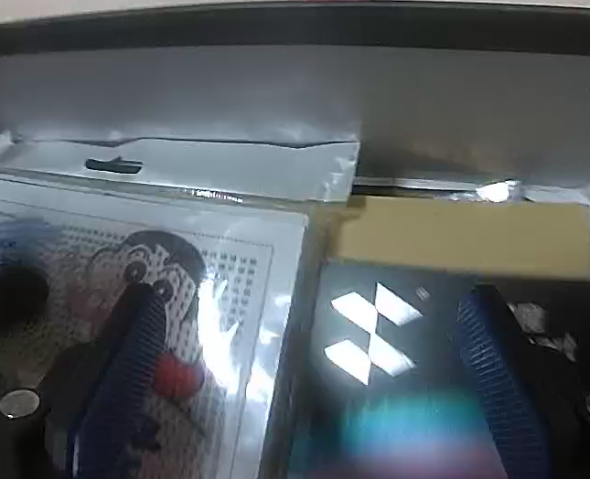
**Question:** Distance from camera to point column 383, row 157 minus distance to point column 456, row 126: what is it?
**Answer:** around 0.025 m

**Question:** Distance of point column 229, row 52 from the lens?
**Answer:** around 0.136 m

**Question:** Camera-to-point column 358, row 178 range?
**Answer:** around 0.191 m

